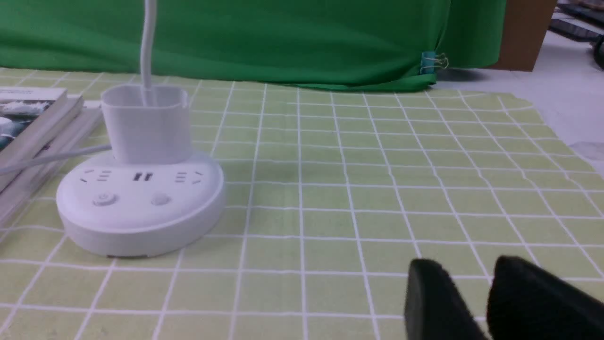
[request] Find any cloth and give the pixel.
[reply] <378, 189>
